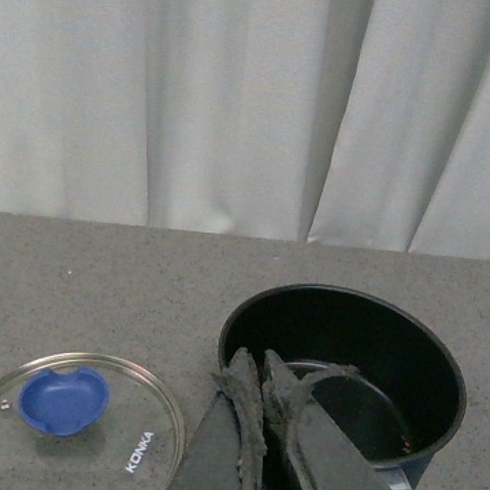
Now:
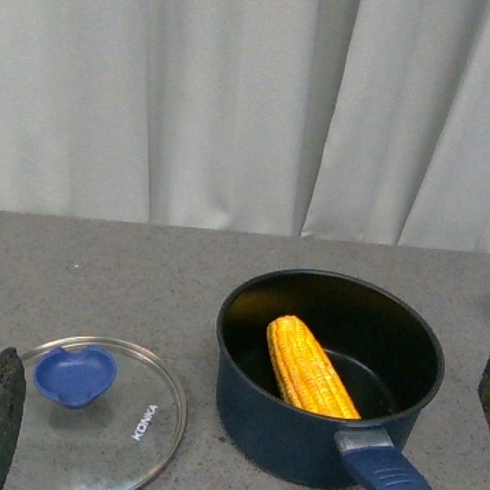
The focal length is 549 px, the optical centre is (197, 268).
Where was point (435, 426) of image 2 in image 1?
[452, 455]
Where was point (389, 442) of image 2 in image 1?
[406, 485]
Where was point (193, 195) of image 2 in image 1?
[194, 197]
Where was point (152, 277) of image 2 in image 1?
[150, 285]
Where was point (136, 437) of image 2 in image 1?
[129, 469]
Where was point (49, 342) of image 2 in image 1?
[39, 359]
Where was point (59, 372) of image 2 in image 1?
[47, 398]
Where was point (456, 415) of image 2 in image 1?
[473, 442]
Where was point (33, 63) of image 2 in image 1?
[25, 57]
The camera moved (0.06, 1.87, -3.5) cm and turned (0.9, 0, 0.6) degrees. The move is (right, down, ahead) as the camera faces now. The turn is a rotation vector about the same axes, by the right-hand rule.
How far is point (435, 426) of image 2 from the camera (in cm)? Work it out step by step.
Match in image 1: (452, 455)
Lens distortion: small
Corrected for the turn = (452, 455) rotated by (-0.9, 0, -0.6) degrees = (455, 462)
Shift in y = 462 - 426 = 36 px
Pixels from centre = 462 - 268 = 194 px
Depth = (focal length · move down - pixels from centre · move ahead) / shift = (549 · 1.87 - 194 · (-3.5)) / 36 = (1026.63 - (-679)) / 36 = 1705.63 / 36 = 47.4 cm
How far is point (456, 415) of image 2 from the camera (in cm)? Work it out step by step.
Match in image 1: (473, 442)
Lens distortion: small
Corrected for the turn = (473, 442) rotated by (-0.9, 0, -0.6) degrees = (476, 449)
Shift in y = 449 - 415 = 34 px
Pixels from centre = 449 - 268 = 181 px
Depth = (focal length · move down - pixels from centre · move ahead) / shift = (549 · 1.87 - 181 · (-3.5)) / 34 = (1026.63 - (-633.5)) / 34 = 1660.13 / 34 = 48.8 cm
